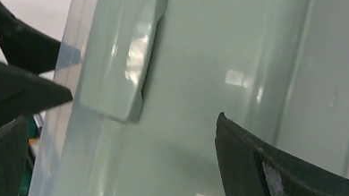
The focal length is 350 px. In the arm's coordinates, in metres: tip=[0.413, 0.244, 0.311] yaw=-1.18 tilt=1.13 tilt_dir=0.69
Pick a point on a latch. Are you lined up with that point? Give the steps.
Latch: pixel (128, 55)
Going straight down, the gripper lands at: (268, 134)
Gap right in the image: about -0.038 m
Gap up in the image: about 0.049 m
Image right, in the arm's axes = (cos(yaw), sin(yaw)) = (cos(-1.18), sin(-1.18)) = (0.381, -0.925)
Image up, in the arm's axes = (-sin(yaw), cos(yaw)) = (0.925, 0.381)
Move = gap right * image right + gap up * image up = -0.038 * (0.381, -0.925) + 0.049 * (0.925, 0.381) = (0.031, 0.054) m
Goal = tip + move = (0.413, 0.244) + (0.031, 0.054) = (0.444, 0.298) m
Length of the move = sqrt(0.031^2 + 0.054^2) = 0.062 m
Lined up (within 0.02 m)? 0.062 >= 0.02, so no
